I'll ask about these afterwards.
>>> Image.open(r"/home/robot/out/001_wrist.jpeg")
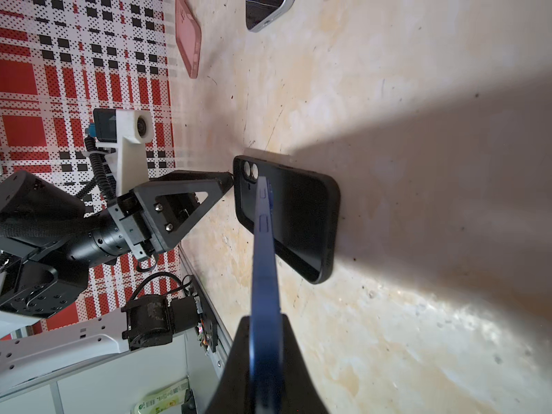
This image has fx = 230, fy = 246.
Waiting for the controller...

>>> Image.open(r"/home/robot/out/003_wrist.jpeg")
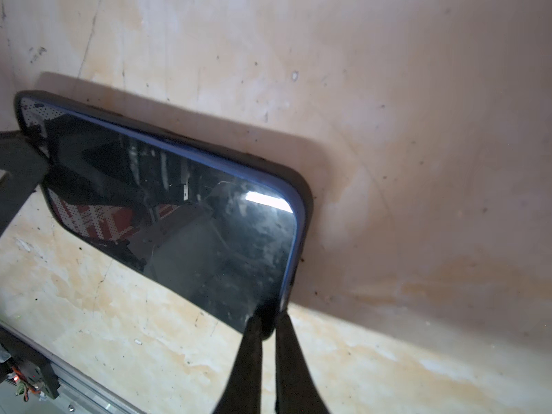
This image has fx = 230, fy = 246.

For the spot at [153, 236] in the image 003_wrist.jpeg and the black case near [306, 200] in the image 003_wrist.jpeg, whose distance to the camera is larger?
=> The spot at [153, 236] in the image 003_wrist.jpeg is the more distant one.
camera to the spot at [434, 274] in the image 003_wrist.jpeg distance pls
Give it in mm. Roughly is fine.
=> Approximately 77 mm.
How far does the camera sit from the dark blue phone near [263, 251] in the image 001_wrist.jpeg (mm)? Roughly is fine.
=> I'd say 82 mm.
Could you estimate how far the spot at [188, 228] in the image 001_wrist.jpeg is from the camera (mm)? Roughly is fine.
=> Around 236 mm.
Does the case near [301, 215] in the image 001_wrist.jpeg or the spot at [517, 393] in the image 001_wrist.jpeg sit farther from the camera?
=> Probably the case near [301, 215] in the image 001_wrist.jpeg.
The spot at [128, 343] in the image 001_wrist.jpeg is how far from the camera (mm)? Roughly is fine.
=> It's 410 mm away.
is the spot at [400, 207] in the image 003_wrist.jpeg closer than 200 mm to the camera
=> Yes
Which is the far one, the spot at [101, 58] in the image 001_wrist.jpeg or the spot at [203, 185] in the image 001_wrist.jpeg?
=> It's the spot at [101, 58] in the image 001_wrist.jpeg.
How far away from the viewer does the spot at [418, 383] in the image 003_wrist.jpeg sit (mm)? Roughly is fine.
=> Estimated at 97 mm.
